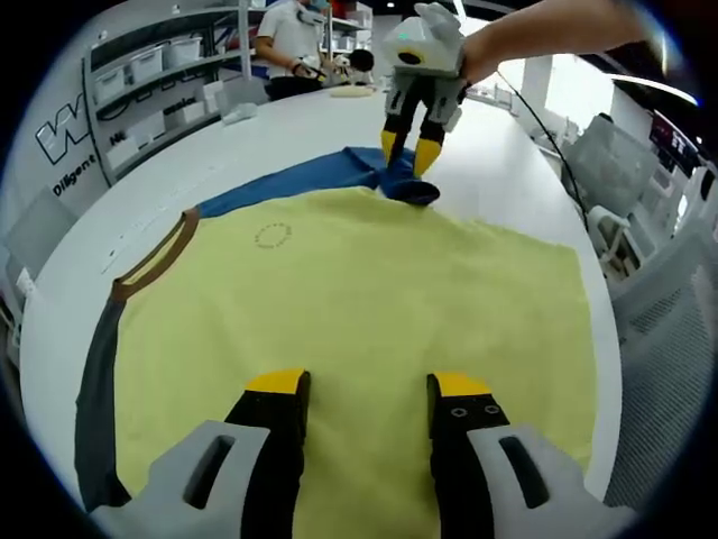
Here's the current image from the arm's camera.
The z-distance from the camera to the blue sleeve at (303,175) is 27 cm.
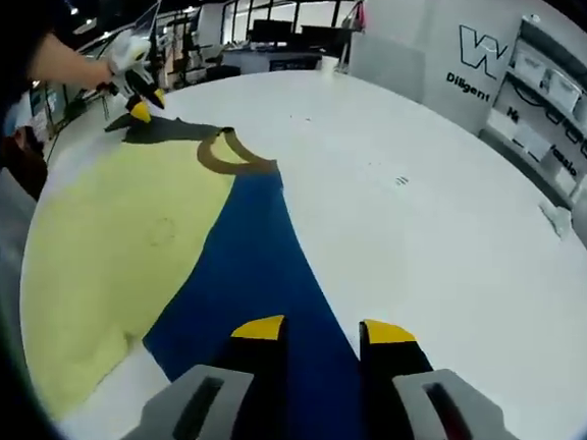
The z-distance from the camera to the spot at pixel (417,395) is 4 cm.
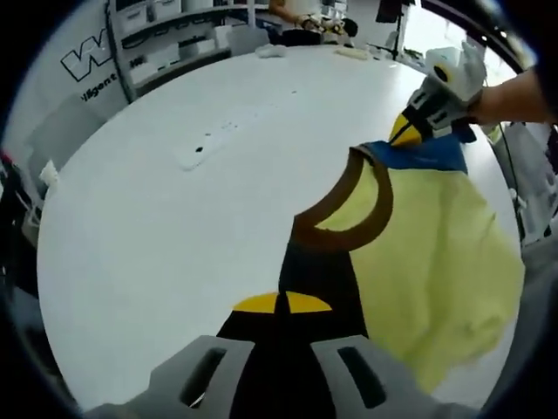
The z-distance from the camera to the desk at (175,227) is 16 cm.
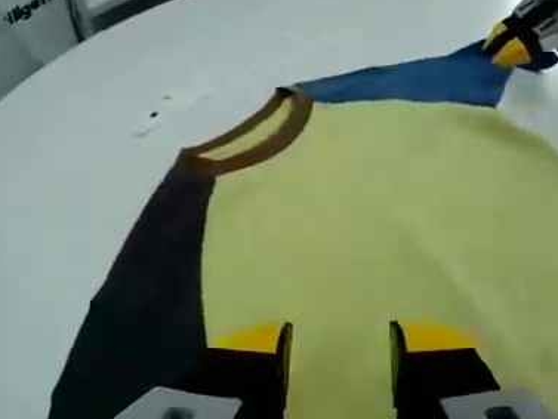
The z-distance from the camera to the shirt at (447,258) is 17 cm.
